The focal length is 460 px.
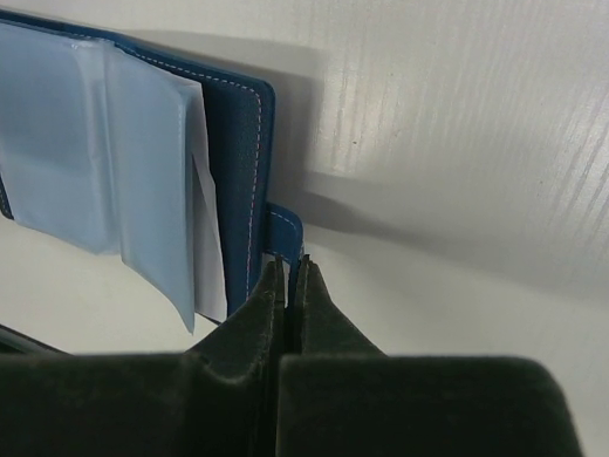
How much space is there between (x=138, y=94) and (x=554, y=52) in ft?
0.417

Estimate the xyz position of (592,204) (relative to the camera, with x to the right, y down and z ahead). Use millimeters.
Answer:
(86, -7, 134)

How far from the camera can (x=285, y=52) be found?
148 millimetres

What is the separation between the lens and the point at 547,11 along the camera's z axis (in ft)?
0.381

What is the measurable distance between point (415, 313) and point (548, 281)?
49 mm

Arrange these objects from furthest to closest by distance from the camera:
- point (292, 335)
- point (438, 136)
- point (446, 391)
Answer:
point (438, 136), point (292, 335), point (446, 391)

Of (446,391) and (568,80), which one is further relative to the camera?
(568,80)

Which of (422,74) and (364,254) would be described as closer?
(422,74)

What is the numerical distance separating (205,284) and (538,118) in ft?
0.420

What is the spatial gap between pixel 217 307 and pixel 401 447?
160 mm

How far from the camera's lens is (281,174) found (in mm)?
171

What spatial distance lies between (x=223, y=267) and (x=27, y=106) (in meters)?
0.107

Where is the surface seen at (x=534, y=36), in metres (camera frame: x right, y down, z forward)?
(0.062, -0.052, 0.120)

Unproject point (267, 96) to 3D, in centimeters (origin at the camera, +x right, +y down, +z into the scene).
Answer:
(-1.2, -4.2, 14.7)

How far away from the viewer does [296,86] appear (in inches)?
5.99

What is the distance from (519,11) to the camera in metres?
0.118

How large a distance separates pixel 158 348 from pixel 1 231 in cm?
11.0

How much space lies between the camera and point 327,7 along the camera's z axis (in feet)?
0.448

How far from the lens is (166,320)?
23.8cm

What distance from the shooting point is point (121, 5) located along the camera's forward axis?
0.163 m

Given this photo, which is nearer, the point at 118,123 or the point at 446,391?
the point at 446,391

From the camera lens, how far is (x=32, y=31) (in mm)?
173

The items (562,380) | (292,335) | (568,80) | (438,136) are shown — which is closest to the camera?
(292,335)
